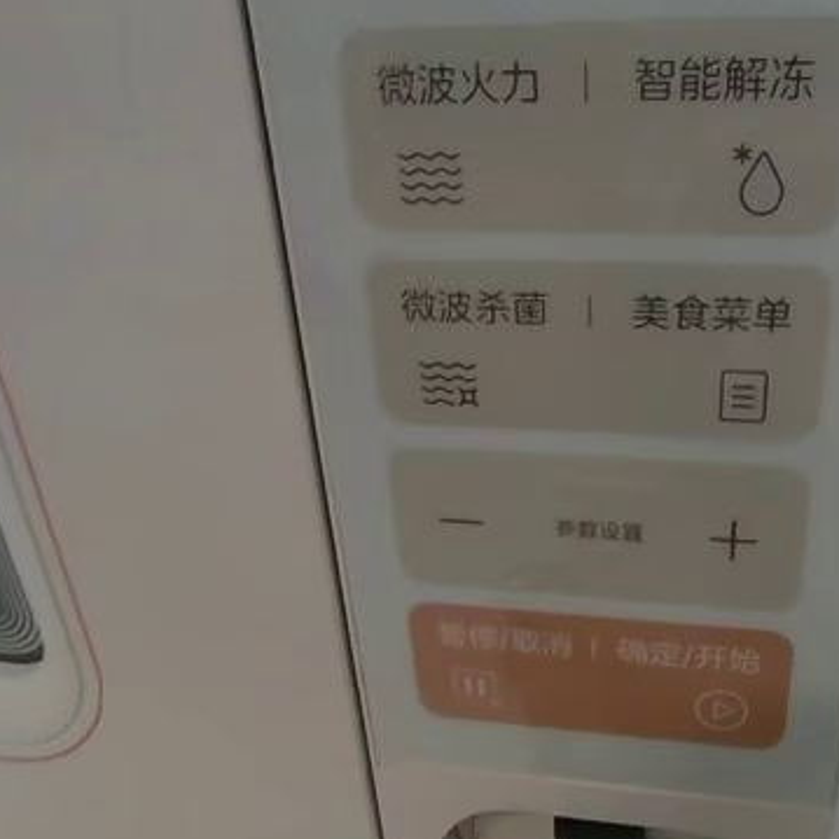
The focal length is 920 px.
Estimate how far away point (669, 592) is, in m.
0.133
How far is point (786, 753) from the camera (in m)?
0.144
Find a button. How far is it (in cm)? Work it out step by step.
Location: (671, 534)
Opposite edges: (395, 519), (806, 541)
Span in the image = √((806 − 395)² + (541 − 519)²) = 412 px
True span ≈ 5.8 cm
Distance = focal length × true span ÷ span in the image = 920 × 5.8 ÷ 412 = 13.0 cm
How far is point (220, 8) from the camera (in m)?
0.106
